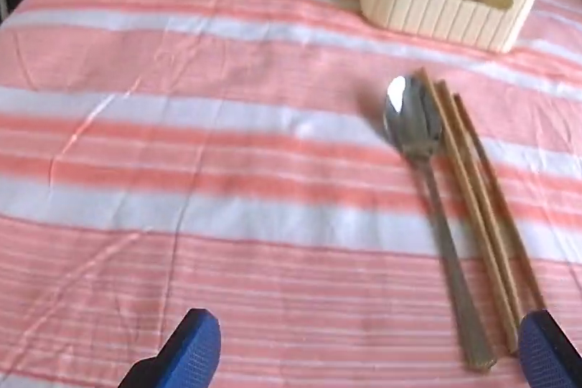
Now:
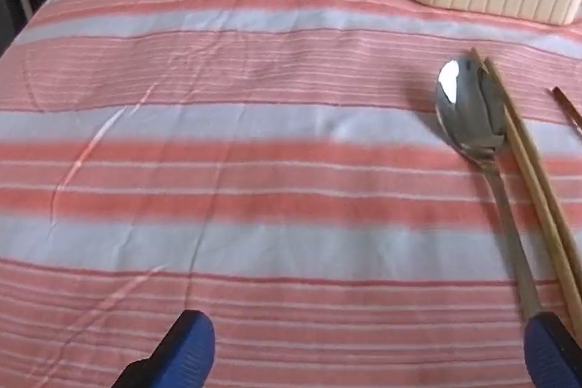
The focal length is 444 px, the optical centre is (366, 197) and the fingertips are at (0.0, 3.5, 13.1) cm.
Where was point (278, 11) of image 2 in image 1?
[251, 22]
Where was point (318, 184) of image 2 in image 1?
[283, 169]
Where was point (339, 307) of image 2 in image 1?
[299, 266]
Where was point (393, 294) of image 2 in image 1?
[343, 259]
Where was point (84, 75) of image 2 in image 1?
[76, 61]
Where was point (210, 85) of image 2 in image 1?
[191, 81]
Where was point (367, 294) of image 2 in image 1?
[322, 257]
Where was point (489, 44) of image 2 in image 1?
[433, 65]
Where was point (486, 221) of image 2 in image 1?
[421, 209]
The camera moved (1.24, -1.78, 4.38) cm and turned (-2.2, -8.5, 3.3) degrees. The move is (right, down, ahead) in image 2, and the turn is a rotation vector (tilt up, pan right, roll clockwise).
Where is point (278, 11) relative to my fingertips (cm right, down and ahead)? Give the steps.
Same point in image 1: (251, 22)
Lens distortion: too large to triangulate
Depth by eye ≈ 30.7 cm
Right of the camera ≈ -6.5 cm
Down from the camera ≈ -13.9 cm
From the fingertips = (right, down, depth) - fingertips = (-6.5, -13.9, 30.7) - (0.0, 3.5, 13.1) = (-6.5, -17.4, 17.6) cm
If I closed now, would that point be between the fingertips? no
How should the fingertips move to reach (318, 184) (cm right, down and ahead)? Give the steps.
Same point in image 1: (283, 169)
Lens distortion: small
Corrected for the turn = (283, 169) rotated by (2.2, 8.5, -3.3) degrees = (348, 155)
Disparity in x = 348 - 318 = 30 px
Pixels from centre = 348 - 366 = -18 px
Depth = (focal length × move right - pixels from centre × move ahead) / disparity = (444 × 1.24 - (-18) × 4.38) / 30 = (550.56 - (-78.84)) / 30 = 629.4 / 30 = 21.0 cm
Right of the camera = (x - centre x) × depth / focal length = (318 - 366) × 21.0 / 444 = -2.3 cm
Down from the camera = (y - centre y) × depth / focal length = (184 - 197) × 21.0 / 444 = -0.6 cm
From the fingertips = (right, down, depth) - fingertips = (-2.3, -0.6, 21.0) - (0.0, 3.5, 13.1) = (-2.3, -4.1, 7.9) cm
If I closed now, would that point be between the fingertips? no
